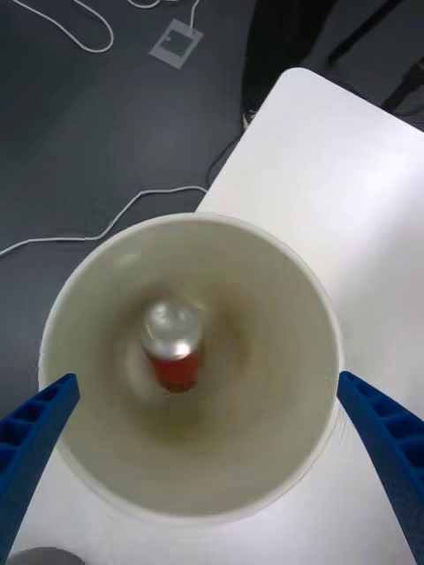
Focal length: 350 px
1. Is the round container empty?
No, something is inside
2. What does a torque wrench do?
It tightens a bolt or nut to a set amount of turning force.
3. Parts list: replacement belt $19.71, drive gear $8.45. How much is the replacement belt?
The replacement belt costs $19.71.
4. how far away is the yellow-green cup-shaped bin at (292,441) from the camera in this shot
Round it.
That's 26 cm.
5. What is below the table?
A dark grey floor with thin white cables lying on it.
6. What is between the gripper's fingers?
A pale, round, open container is between the blue fingers.
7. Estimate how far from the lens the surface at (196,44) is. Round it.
162 cm, roughly.
